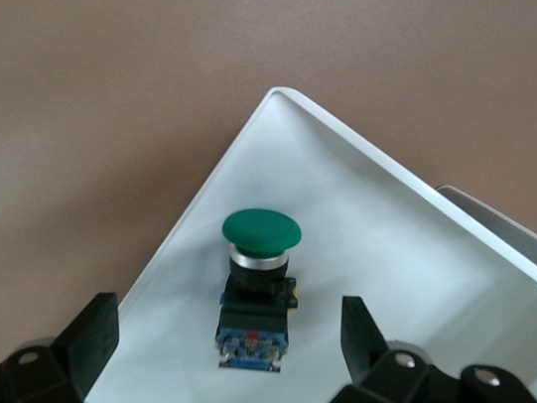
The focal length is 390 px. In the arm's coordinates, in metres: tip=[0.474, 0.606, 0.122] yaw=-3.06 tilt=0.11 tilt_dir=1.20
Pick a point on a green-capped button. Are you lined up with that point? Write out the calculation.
Green-capped button: pixel (263, 233)
Going straight down, the gripper lands at: (240, 268)
Offset right in the picture: about 0.013 m
Offset up in the picture: about 0.019 m
Picture right, in the arm's axes = (cos(yaw), sin(yaw)) = (cos(-3.06), sin(-3.06)) = (-0.997, -0.082)
Picture up, in the arm's axes = (-sin(yaw), cos(yaw)) = (0.082, -0.997)
Move = offset right * picture right + offset up * picture up = 0.013 * (-0.997, -0.082) + 0.019 * (0.082, -0.997) = (-0.011, -0.020) m
Goal = tip + move = (0.474, 0.606) + (-0.011, -0.020) = (0.463, 0.586) m
Length of the move = sqrt((-0.011)^2 + (-0.020)^2) = 0.023 m
Lined up (within 0.02 m)? 0.023 >= 0.02, so no
